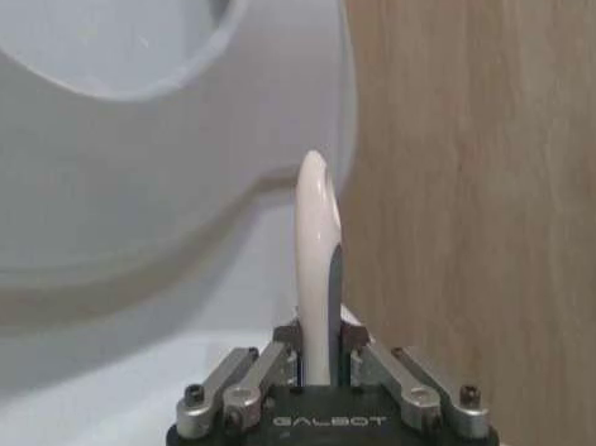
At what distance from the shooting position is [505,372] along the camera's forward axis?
0.516m

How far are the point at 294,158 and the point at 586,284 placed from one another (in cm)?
38.2

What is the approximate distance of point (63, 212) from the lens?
0.563ft

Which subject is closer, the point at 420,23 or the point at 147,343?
the point at 147,343

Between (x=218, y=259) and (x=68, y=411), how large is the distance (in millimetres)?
92

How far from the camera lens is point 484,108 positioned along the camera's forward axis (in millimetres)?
518

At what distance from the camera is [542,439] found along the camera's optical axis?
492 millimetres

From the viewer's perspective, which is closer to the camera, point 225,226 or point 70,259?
point 70,259

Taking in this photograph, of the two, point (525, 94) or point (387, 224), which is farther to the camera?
point (387, 224)

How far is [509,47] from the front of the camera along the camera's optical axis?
493 mm

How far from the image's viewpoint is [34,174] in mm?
160

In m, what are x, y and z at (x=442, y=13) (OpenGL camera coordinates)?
(0.194, 0.212, -0.547)

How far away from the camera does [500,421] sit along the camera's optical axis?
523 mm

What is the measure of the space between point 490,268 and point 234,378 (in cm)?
46.5

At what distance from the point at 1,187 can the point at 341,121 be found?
8.30 inches

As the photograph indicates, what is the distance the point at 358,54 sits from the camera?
645 mm

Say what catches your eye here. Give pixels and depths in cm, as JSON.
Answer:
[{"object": "handle", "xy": [314, 262], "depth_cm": 19.0}]

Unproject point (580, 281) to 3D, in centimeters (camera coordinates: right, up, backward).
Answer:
(31.7, -4.9, -45.7)
